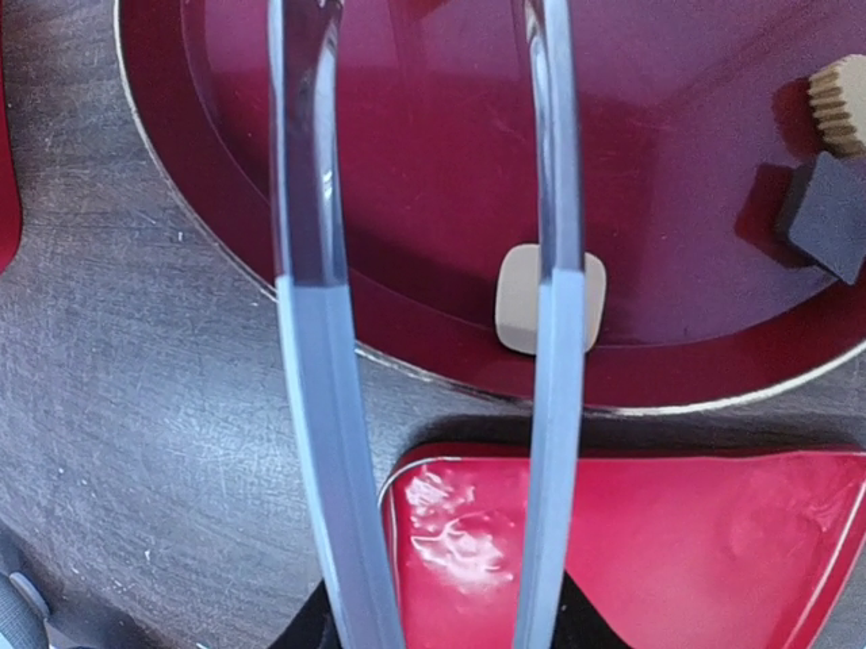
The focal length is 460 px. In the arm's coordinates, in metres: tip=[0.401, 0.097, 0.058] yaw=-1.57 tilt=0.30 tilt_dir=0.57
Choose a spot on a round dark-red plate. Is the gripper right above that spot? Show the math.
Round dark-red plate: at (696, 121)
Spot straight below the gripper: (469, 478)
Offset right in the image ≈ 0.065 m
Offset up in the image ≈ 0.104 m
Image right, in the arm's axes = (cos(yaw), sin(yaw)) = (cos(-1.57), sin(-1.57)) = (0.001, -1.000)
Image up, in the arm's axes = (-sin(yaw), cos(yaw)) = (1.000, 0.001)
Move = offset right · image right + offset up · image up = 0.065 · (0.001, -1.000) + 0.104 · (1.000, 0.001) = (0.104, -0.065) m
New position = tip + move = (0.401, 0.097) + (0.104, -0.065) = (0.505, 0.032) m
Distance to move = √(0.104² + (-0.065)²) = 0.123 m
Lined up (within 0.02 m)? 0.123 ≥ 0.02, so no
